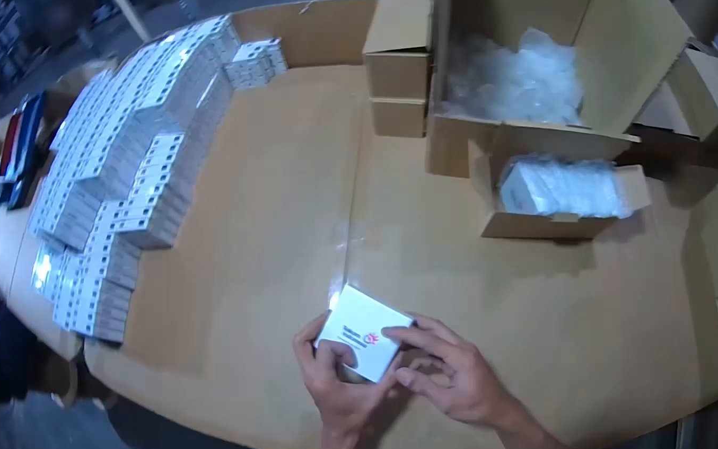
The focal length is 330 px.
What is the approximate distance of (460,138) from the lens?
0.461 m

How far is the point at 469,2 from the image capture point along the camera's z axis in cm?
47.0

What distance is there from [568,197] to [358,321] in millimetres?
330

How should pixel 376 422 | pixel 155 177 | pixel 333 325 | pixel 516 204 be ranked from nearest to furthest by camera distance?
pixel 333 325
pixel 376 422
pixel 516 204
pixel 155 177

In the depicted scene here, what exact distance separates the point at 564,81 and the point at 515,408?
0.611 meters

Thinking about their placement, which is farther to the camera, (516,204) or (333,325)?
(516,204)

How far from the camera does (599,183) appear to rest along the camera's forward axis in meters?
0.389

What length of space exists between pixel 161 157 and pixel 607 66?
0.809 meters

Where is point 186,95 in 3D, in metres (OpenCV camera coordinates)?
(-0.342, -0.242, 0.538)

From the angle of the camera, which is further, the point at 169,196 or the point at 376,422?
the point at 169,196

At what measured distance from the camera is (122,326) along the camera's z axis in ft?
1.656

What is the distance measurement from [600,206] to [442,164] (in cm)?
25.3

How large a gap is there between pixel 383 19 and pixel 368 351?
0.462 meters

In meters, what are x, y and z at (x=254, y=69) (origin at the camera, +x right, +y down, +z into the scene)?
(-0.243, -0.344, 0.653)

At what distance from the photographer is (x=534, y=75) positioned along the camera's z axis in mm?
545

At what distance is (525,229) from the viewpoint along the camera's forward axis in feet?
1.541

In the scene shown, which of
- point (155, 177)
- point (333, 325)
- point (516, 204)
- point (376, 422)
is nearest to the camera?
point (333, 325)

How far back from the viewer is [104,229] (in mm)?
499

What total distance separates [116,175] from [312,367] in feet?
1.630

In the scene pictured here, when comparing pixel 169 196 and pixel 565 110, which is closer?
pixel 565 110

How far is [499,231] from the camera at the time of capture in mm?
475

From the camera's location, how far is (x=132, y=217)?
1.631ft

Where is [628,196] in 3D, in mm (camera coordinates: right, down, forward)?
(406, -38, 371)
